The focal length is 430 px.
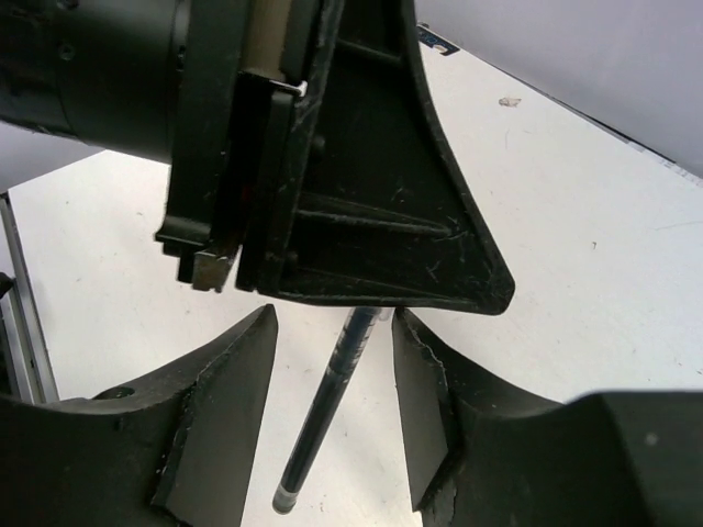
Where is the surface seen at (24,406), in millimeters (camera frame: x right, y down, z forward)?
(-31, 13, 40)

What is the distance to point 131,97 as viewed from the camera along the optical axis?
3.58 inches

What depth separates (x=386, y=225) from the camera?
114 millimetres

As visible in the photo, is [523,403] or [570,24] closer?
[523,403]

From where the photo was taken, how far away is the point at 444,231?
0.12 meters

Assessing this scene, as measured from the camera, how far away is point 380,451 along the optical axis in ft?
1.14

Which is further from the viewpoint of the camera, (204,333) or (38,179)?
(38,179)

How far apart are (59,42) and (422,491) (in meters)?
0.12

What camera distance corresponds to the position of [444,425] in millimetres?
72

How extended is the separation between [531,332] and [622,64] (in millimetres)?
392

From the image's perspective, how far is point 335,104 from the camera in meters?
0.10

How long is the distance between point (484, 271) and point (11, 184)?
2.345ft

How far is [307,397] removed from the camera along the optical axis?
37.9cm

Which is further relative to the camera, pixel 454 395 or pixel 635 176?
pixel 635 176

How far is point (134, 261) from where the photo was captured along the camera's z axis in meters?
0.48

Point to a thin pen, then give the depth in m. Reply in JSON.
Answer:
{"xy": [322, 417], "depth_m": 0.160}

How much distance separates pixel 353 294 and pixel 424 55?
695 millimetres

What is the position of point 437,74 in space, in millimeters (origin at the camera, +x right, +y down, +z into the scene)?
(134, -306, 669)
